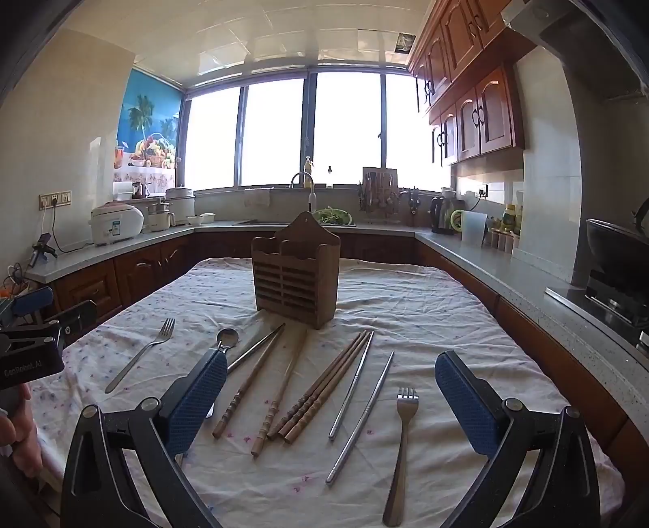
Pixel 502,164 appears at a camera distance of 3.3 feet.
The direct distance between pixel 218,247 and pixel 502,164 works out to 5.9 feet.
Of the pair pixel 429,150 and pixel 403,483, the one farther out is pixel 429,150.
